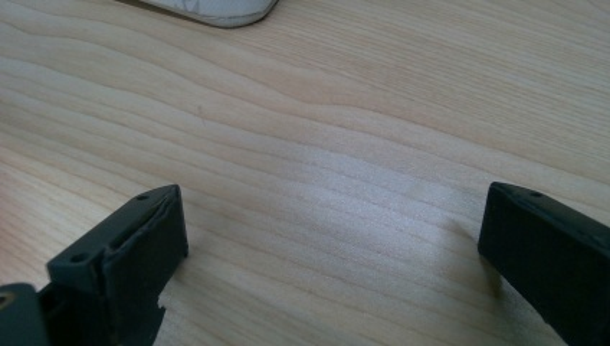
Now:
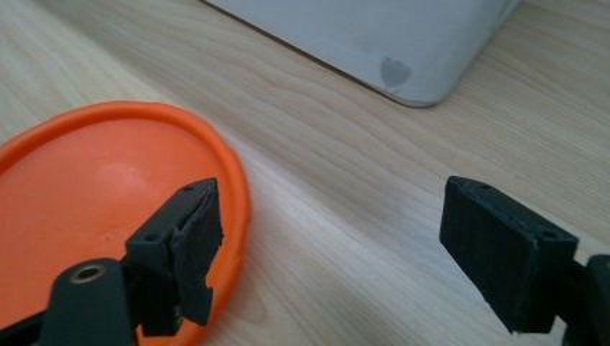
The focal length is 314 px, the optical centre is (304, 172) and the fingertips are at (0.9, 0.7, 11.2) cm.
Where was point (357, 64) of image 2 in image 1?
out of view
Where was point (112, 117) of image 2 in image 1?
out of view
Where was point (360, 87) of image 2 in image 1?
[160, 15]
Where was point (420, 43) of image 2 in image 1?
out of view
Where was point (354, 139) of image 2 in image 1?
[149, 84]
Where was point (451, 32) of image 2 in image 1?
out of view
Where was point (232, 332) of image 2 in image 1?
out of view
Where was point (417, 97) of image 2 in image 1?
[230, 10]
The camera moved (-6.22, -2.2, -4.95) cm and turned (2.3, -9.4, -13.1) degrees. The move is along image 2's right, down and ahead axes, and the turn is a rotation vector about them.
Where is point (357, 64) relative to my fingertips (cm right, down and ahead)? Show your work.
Same point in image 1: out of view, so can't triangulate
Depth by eye ~ 19.3 cm
Right of the camera = (x - centre x) * depth / focal length = (357 - 304) * 19.3 / 314 = 3.3 cm
Down from the camera = (y - centre y) * depth / focal length = (64 - 172) * 19.3 / 314 = -6.6 cm
From the fingertips = (right, down, depth) - fingertips = (3.3, -6.6, 19.3) - (0.9, 0.7, 11.2) = (2.4, -7.3, 8.1) cm
Would the fingertips close on that exact spot? no
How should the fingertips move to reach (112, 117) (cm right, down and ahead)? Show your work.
Same point in image 1: out of view, so can't triangulate
Depth by eye ~ 18.9 cm
Right of the camera = (x - centre x) * depth / focal length = (112 - 304) * 18.9 / 314 = -11.6 cm
Down from the camera = (y - centre y) * depth / focal length = (117 - 172) * 18.9 / 314 = -3.3 cm
From the fingertips = (right, down, depth) - fingertips = (-11.6, -3.3, 18.9) - (0.9, 0.7, 11.2) = (-12.5, -4.0, 7.7) cm
Would the fingertips close on that exact spot? no
